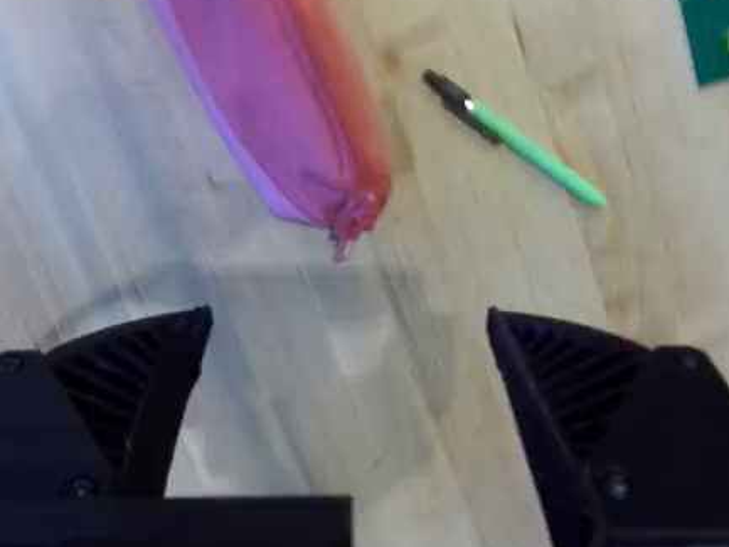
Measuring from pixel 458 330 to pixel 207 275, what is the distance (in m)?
0.161

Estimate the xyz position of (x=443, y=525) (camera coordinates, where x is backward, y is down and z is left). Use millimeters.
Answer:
(-408, 166, -52)

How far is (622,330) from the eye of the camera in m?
0.424

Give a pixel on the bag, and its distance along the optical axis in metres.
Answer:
[271,93], 0.286 metres

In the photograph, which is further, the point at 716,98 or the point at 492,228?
the point at 716,98

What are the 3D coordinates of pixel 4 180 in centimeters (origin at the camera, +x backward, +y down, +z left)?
(-33.2, -5.1, 19.8)

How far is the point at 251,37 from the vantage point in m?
0.278

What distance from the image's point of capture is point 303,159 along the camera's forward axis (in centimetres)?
29.4

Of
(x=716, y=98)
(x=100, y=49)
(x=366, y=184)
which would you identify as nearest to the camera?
(x=366, y=184)

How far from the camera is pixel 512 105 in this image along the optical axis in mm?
393

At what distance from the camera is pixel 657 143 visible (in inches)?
16.45

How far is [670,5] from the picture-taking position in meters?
0.411

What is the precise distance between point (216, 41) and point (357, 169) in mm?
92

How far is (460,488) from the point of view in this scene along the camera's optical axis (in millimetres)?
408

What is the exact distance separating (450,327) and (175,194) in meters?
0.188

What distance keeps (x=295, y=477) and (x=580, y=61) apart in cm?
32.1

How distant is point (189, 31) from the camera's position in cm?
30.8

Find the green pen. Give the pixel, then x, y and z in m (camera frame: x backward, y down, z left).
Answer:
(521, 142), at (-0.389, -0.082, -0.098)

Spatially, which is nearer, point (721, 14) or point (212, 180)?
point (212, 180)
